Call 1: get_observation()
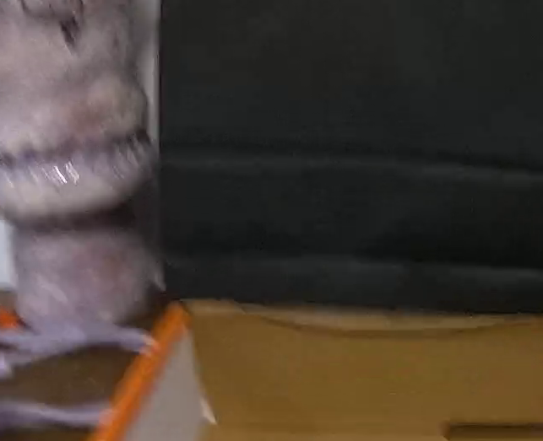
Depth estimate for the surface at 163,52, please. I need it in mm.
364
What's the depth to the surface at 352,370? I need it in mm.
305
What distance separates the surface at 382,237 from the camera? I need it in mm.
376
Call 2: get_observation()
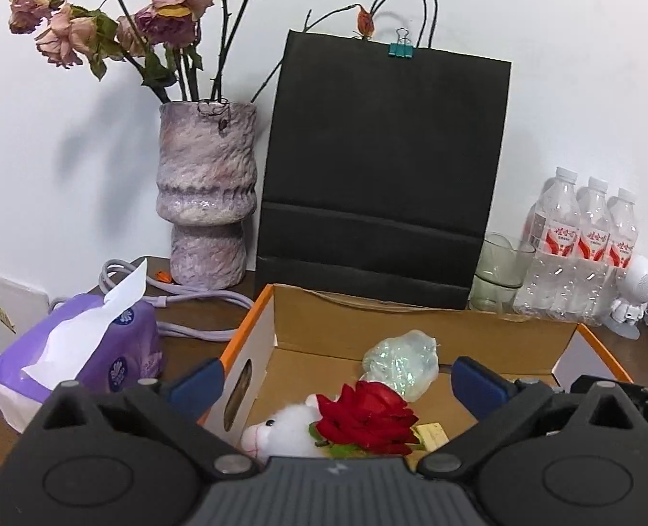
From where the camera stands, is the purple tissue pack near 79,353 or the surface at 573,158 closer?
purple tissue pack near 79,353
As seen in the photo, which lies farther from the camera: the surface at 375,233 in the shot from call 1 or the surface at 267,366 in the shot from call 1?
surface at 375,233 in the shot from call 1
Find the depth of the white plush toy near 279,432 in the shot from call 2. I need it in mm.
193
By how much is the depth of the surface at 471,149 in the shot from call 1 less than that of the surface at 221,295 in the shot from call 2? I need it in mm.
75
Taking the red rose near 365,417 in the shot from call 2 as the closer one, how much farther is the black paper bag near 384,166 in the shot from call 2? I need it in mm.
204
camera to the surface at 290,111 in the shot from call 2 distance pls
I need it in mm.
363
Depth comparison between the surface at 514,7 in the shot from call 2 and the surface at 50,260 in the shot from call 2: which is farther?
surface at 50,260 in the shot from call 2
